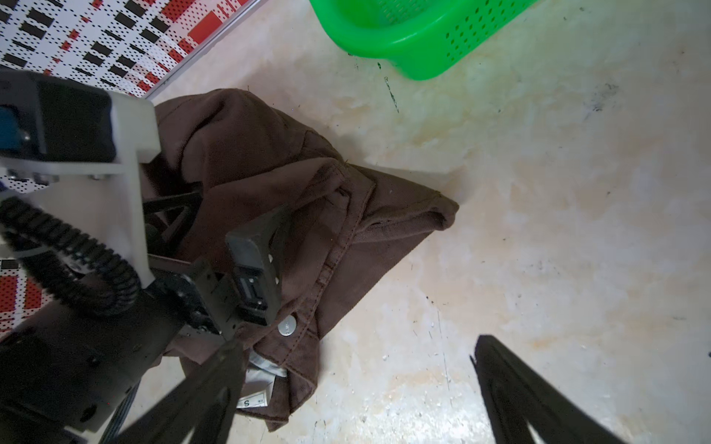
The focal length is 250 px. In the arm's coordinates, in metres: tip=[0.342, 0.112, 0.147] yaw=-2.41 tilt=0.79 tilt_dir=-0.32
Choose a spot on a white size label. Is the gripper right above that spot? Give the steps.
White size label: at (252, 402)
Where the gripper would land: (428, 313)
Error right in the image ≈ -0.157 m
Error up in the image ≈ -0.079 m
Image right, in the arm's axes = (cos(yaw), sin(yaw)) = (cos(-2.41), sin(-2.41)) = (-0.744, -0.668)
Image up, in the arm's axes = (-sin(yaw), cos(yaw)) = (0.668, -0.744)
Move = error right × image right + error up × image up = -0.157 × (-0.744, -0.668) + (-0.079) × (0.668, -0.744) = (0.064, 0.164) m
Goal = tip + move = (0.342, 0.112) + (0.064, 0.164) = (0.406, 0.276) m
Length of the move = √(0.064² + 0.164²) = 0.176 m
Lined up (within 0.02 m)? 0.176 ≥ 0.02, so no
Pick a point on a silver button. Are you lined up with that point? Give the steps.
Silver button: at (288, 328)
Where the gripper would land: (428, 313)
Error right in the image ≈ -0.121 m
Error up in the image ≈ -0.016 m
Image right, in the arm's axes = (cos(yaw), sin(yaw)) = (cos(-2.41), sin(-2.41)) = (-0.744, -0.668)
Image up, in the arm's axes = (-sin(yaw), cos(yaw)) = (0.668, -0.744)
Move = error right × image right + error up × image up = -0.121 × (-0.744, -0.668) + (-0.016) × (0.668, -0.744) = (0.079, 0.093) m
Goal = tip + move = (0.342, 0.112) + (0.079, 0.093) = (0.421, 0.205) m
Length of the move = √(0.079² + 0.093²) = 0.122 m
Lined up (within 0.02 m)? 0.122 ≥ 0.02, so no
